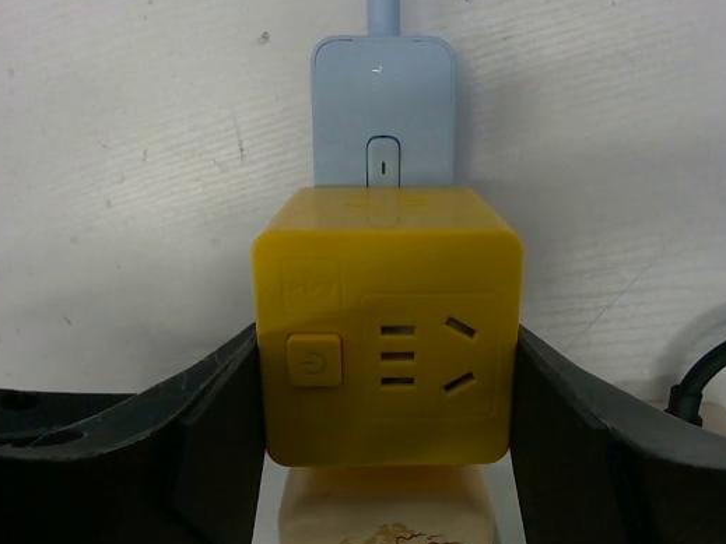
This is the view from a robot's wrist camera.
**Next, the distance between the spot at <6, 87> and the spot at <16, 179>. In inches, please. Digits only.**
1.5

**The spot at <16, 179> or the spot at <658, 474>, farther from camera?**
spot at <16, 179>

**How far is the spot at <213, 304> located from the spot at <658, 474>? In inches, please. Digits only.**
8.2

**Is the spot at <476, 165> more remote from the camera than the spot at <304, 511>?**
Yes.

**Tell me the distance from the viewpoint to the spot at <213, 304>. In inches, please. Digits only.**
9.5

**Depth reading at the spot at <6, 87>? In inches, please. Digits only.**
9.4

